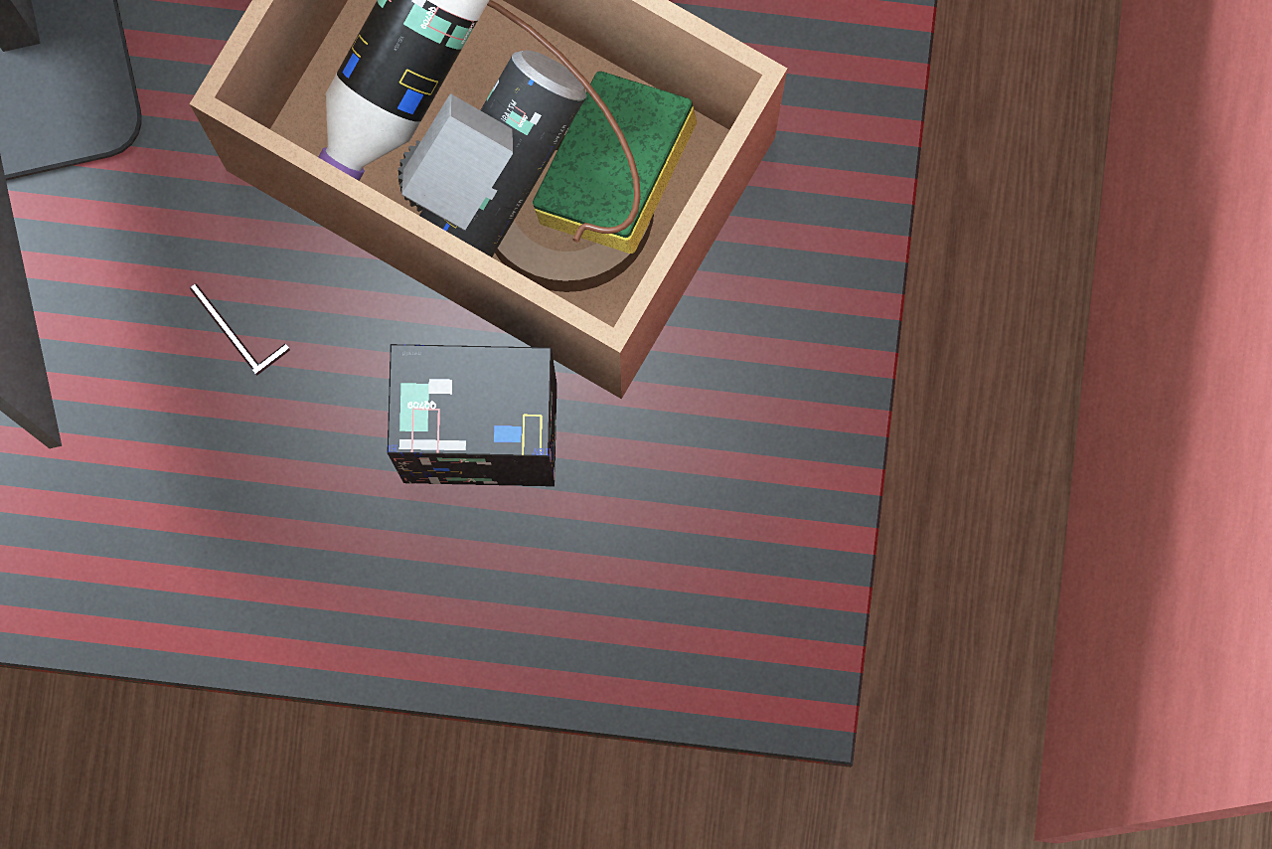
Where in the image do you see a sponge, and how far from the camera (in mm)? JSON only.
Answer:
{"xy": [602, 163], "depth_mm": 2529}

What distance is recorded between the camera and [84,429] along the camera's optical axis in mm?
2605

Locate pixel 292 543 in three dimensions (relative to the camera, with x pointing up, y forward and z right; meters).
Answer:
(-0.077, 2.596, -0.223)

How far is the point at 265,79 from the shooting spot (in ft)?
8.278

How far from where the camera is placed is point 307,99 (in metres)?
2.628

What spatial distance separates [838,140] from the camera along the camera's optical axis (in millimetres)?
2628

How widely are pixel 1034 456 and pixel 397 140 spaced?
1117 mm

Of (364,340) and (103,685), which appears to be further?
(103,685)

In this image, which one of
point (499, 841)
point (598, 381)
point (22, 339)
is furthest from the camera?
point (499, 841)

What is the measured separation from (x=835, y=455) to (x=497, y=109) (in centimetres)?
32.7

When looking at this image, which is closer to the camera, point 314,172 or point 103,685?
point 314,172

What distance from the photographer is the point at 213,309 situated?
8.562 ft

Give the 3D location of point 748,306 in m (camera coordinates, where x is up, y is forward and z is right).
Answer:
(0.077, 2.615, 0.074)

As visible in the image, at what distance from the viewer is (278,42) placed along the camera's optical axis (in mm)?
2499

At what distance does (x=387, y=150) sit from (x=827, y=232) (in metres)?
0.306

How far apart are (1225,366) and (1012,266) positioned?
959 mm

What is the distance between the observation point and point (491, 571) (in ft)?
8.511

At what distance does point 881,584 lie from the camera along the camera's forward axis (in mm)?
3468
